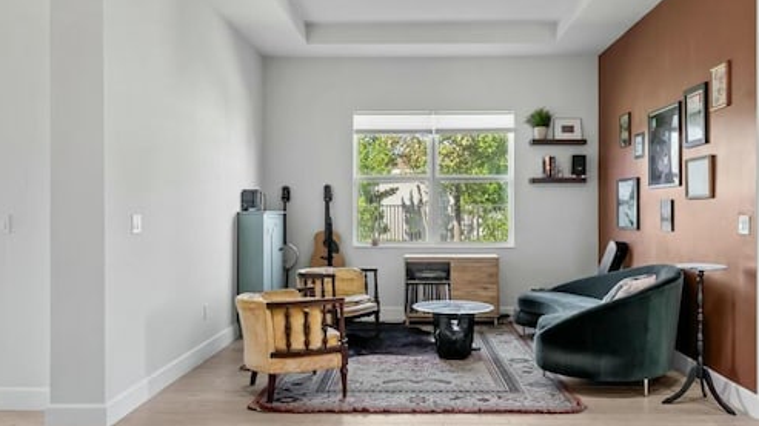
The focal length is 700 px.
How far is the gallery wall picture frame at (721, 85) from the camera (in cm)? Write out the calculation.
Opposite edges: (719, 63), (719, 109)
Actual size ≈ 29.2 cm
Size in the image = 109 - 63 = 46 px
Depth = focal length * actual size / size in the image = 700 * 29.2 / 46 = 444.3 cm
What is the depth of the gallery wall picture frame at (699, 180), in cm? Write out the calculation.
Opposite edges: (699, 156), (699, 199)
Actual size ≈ 29.5 cm
Size in the image = 199 - 156 = 43 px
Depth = focal length * actual size / size in the image = 700 * 29.5 / 43 = 480.2 cm
